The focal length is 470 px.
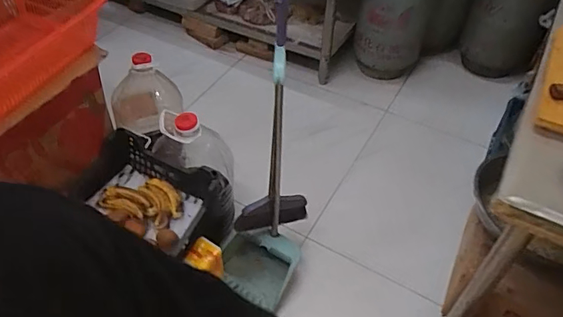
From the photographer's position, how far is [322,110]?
213.9 centimetres

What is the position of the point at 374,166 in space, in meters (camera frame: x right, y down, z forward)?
(0.375, 0.029, 1.973)

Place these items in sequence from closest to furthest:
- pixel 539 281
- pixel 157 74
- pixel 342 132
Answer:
1. pixel 539 281
2. pixel 157 74
3. pixel 342 132

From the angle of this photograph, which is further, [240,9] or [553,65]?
[240,9]

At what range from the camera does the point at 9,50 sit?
3.164ft

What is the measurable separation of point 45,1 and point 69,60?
0.177m

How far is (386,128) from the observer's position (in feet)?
6.919

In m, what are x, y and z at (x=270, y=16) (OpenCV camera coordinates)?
(-0.059, -0.704, 2.293)

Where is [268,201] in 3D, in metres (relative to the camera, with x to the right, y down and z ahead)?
(-0.046, 0.136, 1.502)

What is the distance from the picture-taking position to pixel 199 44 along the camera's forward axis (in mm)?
2430

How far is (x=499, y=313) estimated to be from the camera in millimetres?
1247

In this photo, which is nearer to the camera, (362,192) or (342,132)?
(362,192)

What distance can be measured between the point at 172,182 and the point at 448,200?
1042 mm

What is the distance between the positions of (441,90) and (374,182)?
0.587 meters

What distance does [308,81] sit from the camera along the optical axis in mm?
2331

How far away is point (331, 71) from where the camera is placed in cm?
237.8

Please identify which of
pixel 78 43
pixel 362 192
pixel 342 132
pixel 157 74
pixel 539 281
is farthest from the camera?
pixel 342 132

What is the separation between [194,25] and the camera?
2.402 meters

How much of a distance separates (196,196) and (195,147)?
193 millimetres

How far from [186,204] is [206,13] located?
4.355 feet

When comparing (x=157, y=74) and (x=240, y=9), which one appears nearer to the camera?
(x=157, y=74)

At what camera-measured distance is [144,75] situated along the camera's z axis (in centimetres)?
167.3

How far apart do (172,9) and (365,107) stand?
110.3cm
